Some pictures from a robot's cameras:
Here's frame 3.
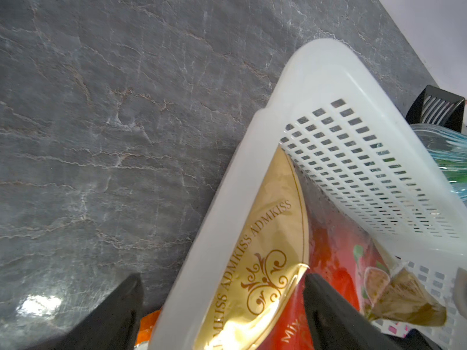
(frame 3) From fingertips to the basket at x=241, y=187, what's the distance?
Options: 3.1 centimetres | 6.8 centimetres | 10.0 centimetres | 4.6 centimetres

4.6 centimetres

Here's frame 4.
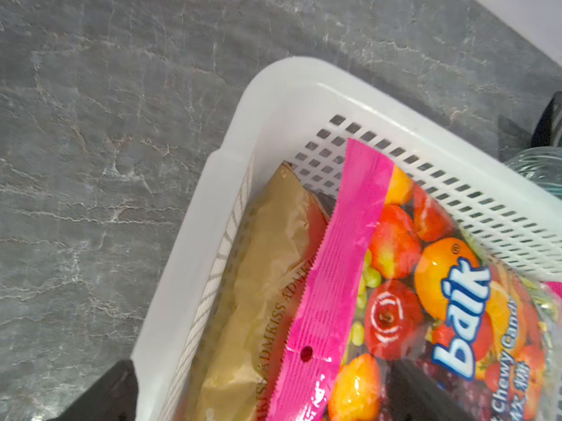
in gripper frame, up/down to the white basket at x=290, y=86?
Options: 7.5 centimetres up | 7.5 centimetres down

7.5 centimetres up

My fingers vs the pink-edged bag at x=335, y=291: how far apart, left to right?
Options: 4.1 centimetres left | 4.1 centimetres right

4.1 centimetres right

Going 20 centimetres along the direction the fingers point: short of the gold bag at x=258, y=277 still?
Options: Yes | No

No

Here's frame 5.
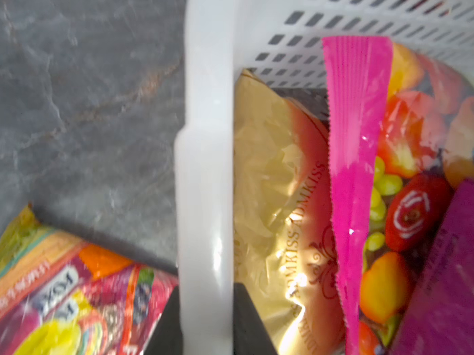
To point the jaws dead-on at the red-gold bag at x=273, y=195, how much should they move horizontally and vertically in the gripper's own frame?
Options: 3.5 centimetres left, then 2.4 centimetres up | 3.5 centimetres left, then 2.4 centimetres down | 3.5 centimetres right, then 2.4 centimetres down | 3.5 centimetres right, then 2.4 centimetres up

3.5 centimetres right, then 2.4 centimetres up

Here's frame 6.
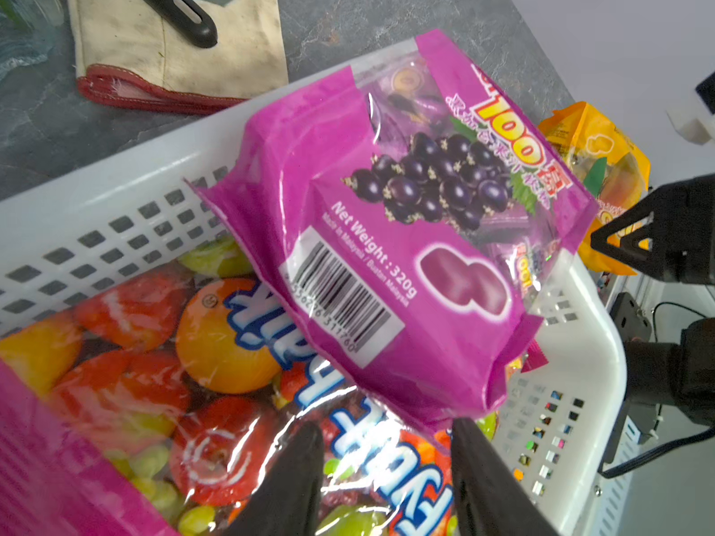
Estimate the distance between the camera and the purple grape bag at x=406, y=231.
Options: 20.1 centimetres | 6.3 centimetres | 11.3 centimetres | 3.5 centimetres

11.3 centimetres

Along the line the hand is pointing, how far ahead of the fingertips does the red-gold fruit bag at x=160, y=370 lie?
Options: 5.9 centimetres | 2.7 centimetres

2.7 centimetres

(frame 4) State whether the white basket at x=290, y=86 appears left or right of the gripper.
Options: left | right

right

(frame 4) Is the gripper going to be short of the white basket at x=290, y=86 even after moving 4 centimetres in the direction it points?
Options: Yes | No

Yes

